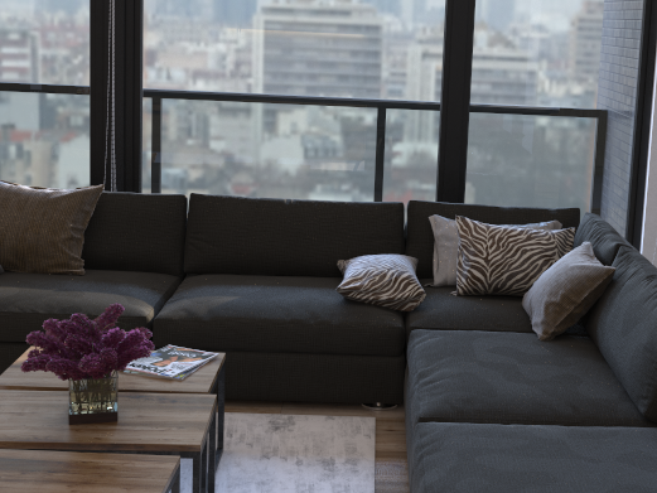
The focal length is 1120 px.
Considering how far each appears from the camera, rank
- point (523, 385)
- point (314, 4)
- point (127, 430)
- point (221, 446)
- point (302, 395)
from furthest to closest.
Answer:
point (314, 4), point (302, 395), point (221, 446), point (523, 385), point (127, 430)

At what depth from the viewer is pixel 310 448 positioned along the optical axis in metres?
3.96

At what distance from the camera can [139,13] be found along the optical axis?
535cm

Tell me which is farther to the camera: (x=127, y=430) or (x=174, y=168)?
(x=174, y=168)

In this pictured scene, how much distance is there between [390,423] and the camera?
4.23m

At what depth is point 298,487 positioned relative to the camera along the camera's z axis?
3635mm

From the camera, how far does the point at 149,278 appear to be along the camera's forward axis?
4854mm

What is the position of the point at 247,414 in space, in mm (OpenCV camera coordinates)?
(-299, 628, 4272)

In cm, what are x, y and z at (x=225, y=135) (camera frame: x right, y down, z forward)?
(-50, -54, 547)

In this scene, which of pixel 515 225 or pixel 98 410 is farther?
pixel 515 225

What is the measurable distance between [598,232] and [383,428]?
119 cm

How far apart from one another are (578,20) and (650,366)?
2438 millimetres

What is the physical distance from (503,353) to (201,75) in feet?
7.63

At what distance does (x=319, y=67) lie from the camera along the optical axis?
17.6 feet

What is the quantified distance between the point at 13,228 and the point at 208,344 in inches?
42.4

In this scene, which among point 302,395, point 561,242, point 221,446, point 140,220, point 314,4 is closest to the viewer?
point 221,446

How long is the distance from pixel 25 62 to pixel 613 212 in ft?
9.63

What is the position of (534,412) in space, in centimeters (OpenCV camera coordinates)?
(62, 50, 334)

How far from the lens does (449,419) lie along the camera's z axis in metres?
3.33

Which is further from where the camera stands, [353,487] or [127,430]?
[353,487]

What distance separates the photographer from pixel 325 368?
14.1 ft

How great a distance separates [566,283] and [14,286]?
2160mm

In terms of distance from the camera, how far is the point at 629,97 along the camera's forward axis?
5.34 meters
